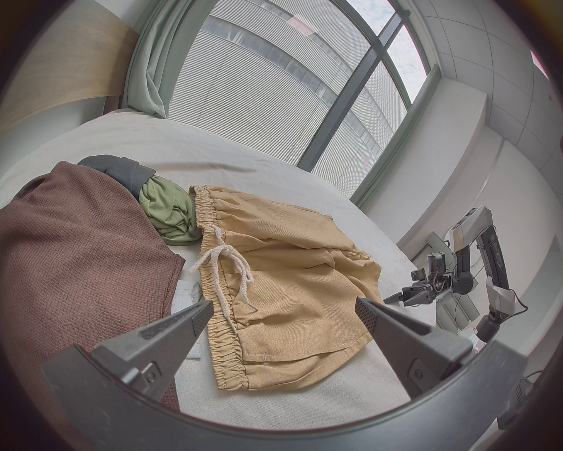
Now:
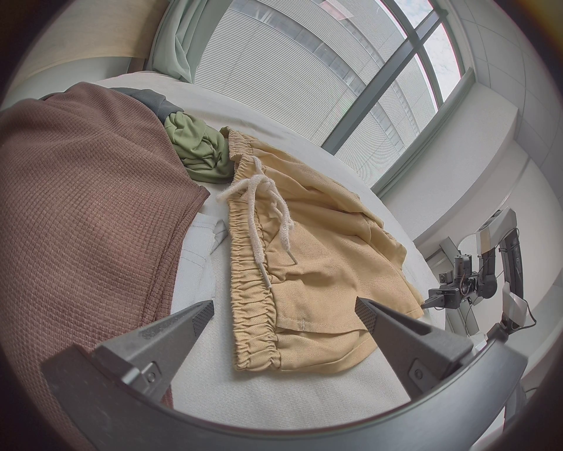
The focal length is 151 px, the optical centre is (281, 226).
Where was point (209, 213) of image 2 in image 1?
[187, 279]
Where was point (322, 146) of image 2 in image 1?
[299, 163]
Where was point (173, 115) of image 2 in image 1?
[145, 187]
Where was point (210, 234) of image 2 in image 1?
[189, 299]
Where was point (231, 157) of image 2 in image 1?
[198, 225]
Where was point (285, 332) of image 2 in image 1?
[250, 363]
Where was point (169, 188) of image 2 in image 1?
[153, 268]
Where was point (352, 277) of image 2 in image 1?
[314, 308]
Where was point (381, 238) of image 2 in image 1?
[345, 264]
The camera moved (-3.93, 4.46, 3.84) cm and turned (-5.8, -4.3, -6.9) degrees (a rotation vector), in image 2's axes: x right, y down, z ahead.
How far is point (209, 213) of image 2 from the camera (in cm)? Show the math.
Same point in image 1: (187, 279)
Lens distortion: too large to triangulate
Depth: about 13.9 cm
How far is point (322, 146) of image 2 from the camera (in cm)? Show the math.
Same point in image 1: (299, 163)
Lens distortion: too large to triangulate
Depth: about 137.0 cm
